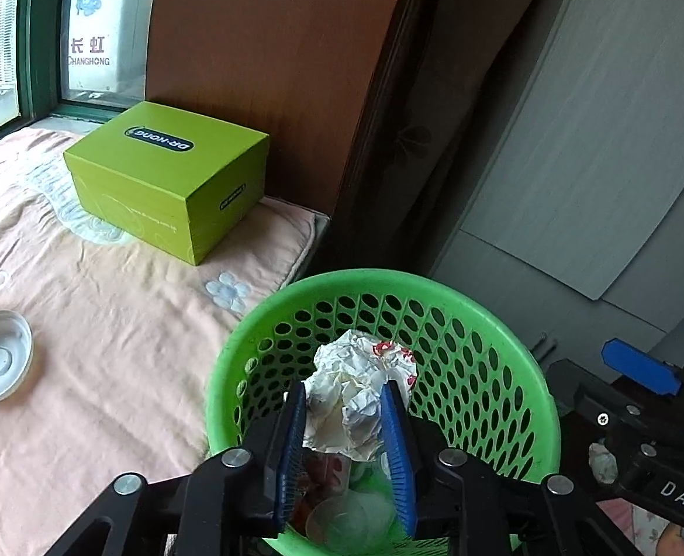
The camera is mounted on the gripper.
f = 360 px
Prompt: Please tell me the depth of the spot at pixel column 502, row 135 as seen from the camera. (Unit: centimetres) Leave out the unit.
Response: 52.6

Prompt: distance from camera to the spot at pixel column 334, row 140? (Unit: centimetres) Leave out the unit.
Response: 38.2

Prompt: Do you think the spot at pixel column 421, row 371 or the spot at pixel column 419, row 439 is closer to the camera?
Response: spot at pixel column 419, row 439

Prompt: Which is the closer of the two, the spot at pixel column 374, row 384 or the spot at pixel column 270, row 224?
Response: spot at pixel column 374, row 384

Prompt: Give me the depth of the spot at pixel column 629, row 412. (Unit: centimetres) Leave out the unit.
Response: 9.9

